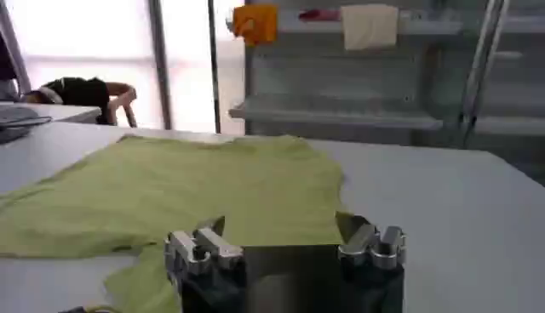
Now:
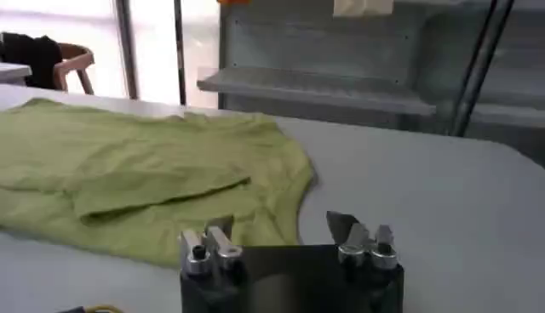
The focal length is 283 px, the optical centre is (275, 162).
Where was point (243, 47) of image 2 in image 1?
[266, 77]
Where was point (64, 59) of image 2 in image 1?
[111, 97]
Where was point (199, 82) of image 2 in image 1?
[230, 111]
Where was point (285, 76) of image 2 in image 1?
[305, 101]
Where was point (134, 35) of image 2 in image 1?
[169, 71]
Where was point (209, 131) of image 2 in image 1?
[255, 154]
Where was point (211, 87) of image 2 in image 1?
[240, 114]
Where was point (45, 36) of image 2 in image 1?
[95, 78]
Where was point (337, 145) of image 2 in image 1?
[353, 160]
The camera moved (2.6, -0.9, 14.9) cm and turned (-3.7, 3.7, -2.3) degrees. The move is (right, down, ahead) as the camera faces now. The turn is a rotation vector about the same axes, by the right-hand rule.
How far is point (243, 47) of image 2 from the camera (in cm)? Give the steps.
In image 1: (266, 77)
Lens distortion: small
Corrected for the turn = (266, 77) rotated by (3.7, -3.7, 2.3) degrees = (251, 56)
Shift in y = 56 - 47 = 9 px, too small to triangulate
Depth by eye ≈ 138.9 cm
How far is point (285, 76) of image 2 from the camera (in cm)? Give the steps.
In image 1: (305, 101)
Lens distortion: small
Corrected for the turn = (305, 101) rotated by (3.7, -3.7, 2.3) degrees = (290, 83)
Shift in y = 83 - 76 = 7 px, too small to triangulate
Depth by eye ≈ 129.0 cm
